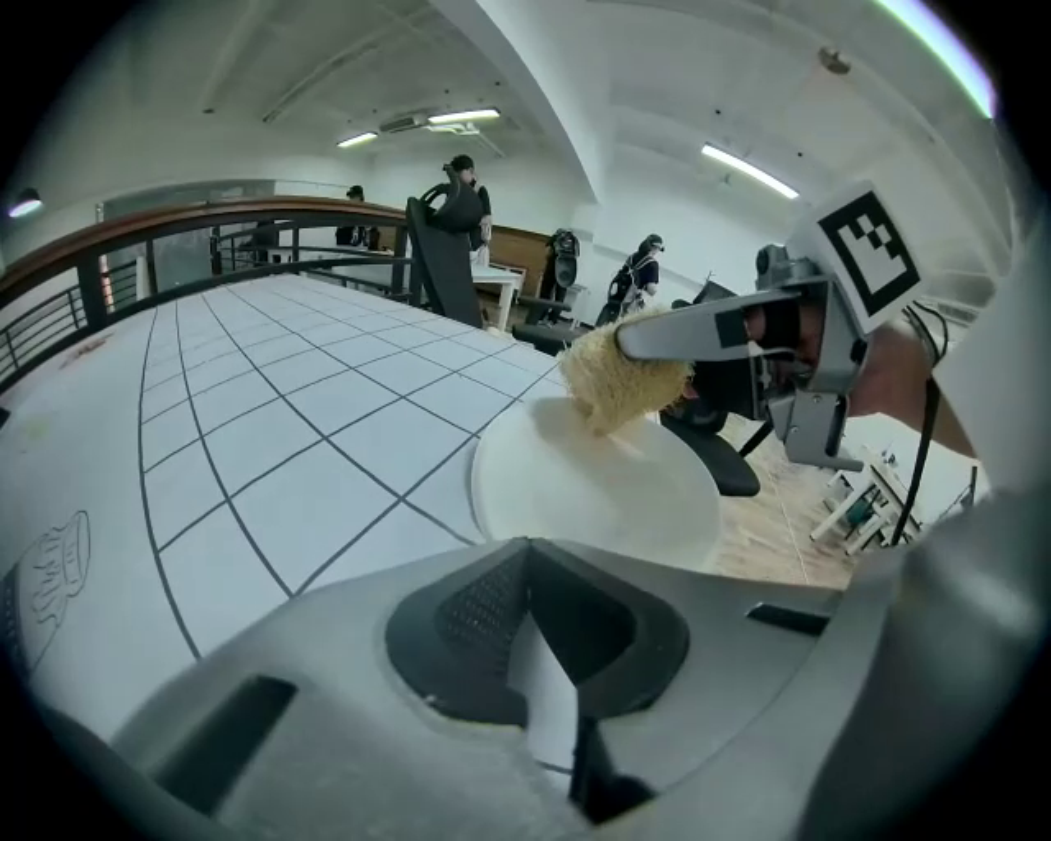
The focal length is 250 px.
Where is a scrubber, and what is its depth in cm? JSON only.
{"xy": [621, 378], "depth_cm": 16.1}
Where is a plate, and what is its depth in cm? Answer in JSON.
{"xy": [592, 495], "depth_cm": 15.6}
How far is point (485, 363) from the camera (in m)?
0.272
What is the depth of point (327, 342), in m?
0.228
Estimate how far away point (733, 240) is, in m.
2.779
